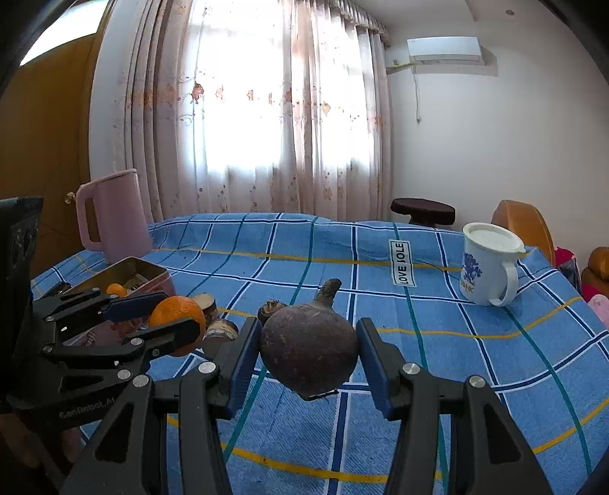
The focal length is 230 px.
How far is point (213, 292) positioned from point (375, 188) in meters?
2.10

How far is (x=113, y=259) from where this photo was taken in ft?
1.37

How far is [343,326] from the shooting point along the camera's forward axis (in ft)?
0.33

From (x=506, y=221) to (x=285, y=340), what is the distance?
4.469ft

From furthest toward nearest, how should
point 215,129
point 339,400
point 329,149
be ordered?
point 329,149 > point 215,129 > point 339,400

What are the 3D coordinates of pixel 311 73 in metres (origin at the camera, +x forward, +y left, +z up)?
(1.259, -0.034, 1.336)

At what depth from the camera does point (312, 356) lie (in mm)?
93

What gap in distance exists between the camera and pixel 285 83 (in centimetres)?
114.5

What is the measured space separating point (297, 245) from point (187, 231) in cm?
27.9

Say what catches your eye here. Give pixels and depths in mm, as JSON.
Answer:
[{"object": "pink jug", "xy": [114, 213], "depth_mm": 390}, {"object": "white lidded mug", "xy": [487, 263], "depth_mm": 235}, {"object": "tin", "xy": [131, 272], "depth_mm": 344}, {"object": "orange", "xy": [176, 310], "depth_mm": 144}, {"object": "stem", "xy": [327, 293], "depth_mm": 125}]

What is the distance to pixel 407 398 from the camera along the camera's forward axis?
6.3 cm

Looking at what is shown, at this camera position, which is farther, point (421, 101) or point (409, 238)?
point (421, 101)

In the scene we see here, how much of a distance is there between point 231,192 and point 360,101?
4.765ft

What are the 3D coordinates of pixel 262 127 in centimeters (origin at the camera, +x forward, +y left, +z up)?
(122.8, 27.2, 81.2)

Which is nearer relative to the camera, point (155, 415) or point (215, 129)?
point (155, 415)

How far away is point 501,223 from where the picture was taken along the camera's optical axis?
1.00m

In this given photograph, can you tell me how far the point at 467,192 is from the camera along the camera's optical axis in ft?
6.00

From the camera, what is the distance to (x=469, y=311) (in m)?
0.25
